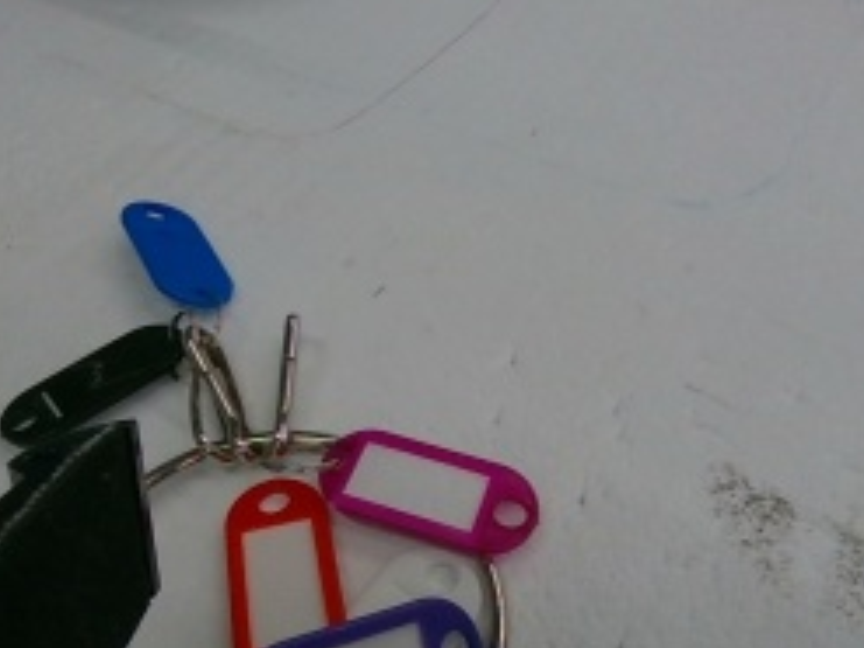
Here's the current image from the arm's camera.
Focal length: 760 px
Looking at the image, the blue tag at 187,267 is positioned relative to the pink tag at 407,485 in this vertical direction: up.
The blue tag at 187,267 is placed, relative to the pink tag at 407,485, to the left in this shot.
